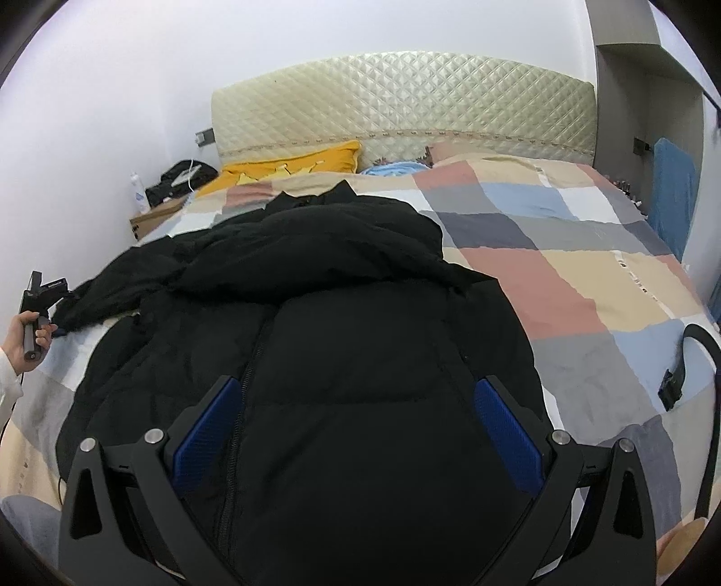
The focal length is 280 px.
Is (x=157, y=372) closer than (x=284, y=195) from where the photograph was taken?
Yes

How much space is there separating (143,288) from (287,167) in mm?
674

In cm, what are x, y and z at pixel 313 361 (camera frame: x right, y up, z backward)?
(-4.0, -5.8, -24.4)

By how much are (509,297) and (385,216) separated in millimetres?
215

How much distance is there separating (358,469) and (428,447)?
5.2 centimetres

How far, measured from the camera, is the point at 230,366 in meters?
0.25

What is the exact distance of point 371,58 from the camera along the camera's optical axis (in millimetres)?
774

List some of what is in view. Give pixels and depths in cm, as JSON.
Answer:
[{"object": "quilted headboard", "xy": [406, 99], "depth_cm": 85.7}, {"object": "checked patchwork bedspread", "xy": [586, 280], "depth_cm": 37.7}]

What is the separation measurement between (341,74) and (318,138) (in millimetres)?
296

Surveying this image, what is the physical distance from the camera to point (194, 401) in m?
0.21

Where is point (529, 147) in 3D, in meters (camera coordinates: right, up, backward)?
(0.686, 0.595, -0.835)

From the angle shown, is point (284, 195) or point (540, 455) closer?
point (540, 455)

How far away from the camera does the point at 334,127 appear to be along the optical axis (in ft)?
3.16

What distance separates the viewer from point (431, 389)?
0.22 metres

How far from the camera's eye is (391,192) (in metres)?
0.73

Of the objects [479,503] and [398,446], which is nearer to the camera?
[479,503]

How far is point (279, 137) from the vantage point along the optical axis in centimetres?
101.1

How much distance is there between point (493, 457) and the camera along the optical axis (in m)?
0.16
